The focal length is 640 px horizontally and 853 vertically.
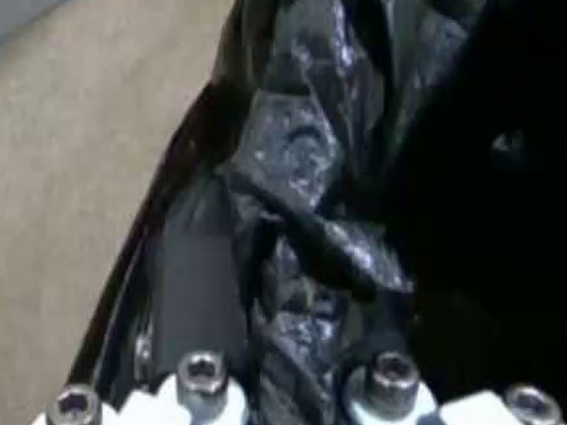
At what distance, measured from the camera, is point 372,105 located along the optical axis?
14.4cm

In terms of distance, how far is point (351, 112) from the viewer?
5.42 inches

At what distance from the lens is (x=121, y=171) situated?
0.656 m

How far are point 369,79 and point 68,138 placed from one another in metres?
0.567

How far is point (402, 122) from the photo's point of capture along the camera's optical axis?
0.493ft

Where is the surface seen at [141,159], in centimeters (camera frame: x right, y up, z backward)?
(-15.2, 4.3, -67.3)

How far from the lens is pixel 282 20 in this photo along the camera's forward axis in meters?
0.147

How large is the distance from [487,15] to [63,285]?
1.578ft

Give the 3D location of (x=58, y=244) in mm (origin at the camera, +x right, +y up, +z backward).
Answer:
(-214, -23, -588)

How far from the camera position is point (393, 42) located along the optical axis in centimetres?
14.7

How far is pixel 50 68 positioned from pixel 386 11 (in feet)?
2.044

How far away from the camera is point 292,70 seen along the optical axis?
0.138 m

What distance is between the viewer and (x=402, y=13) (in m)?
0.150

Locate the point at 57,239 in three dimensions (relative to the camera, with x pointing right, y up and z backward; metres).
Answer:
(-0.216, -0.019, -0.590)

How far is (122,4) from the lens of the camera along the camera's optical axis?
788mm

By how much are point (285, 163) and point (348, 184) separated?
0.014m
